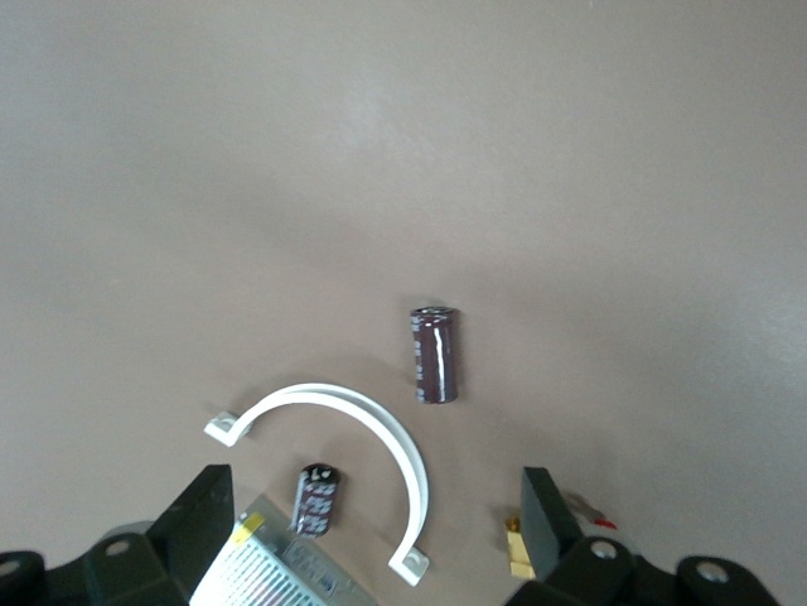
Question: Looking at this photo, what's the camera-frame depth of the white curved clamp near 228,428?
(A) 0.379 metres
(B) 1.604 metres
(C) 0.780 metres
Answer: A

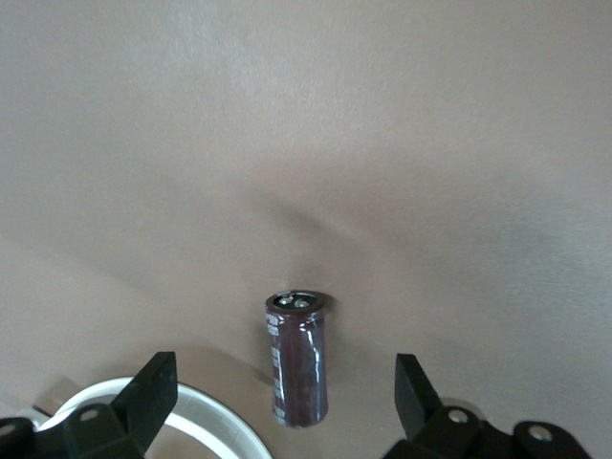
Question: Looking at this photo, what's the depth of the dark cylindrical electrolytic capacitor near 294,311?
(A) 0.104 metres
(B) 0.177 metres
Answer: B

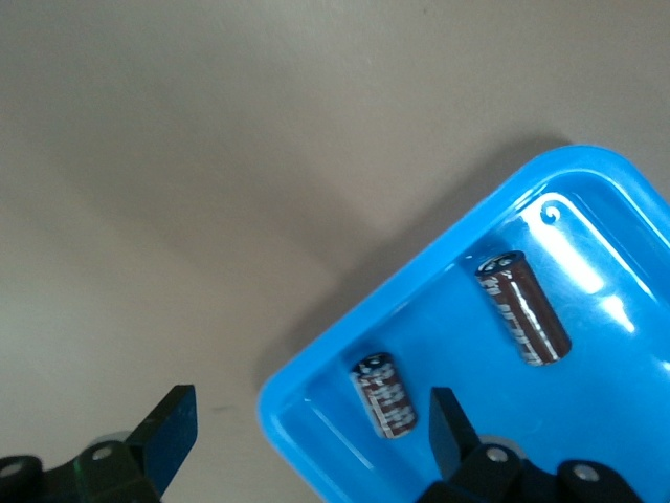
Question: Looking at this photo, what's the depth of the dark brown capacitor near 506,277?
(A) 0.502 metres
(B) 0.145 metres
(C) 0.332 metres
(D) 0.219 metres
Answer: D

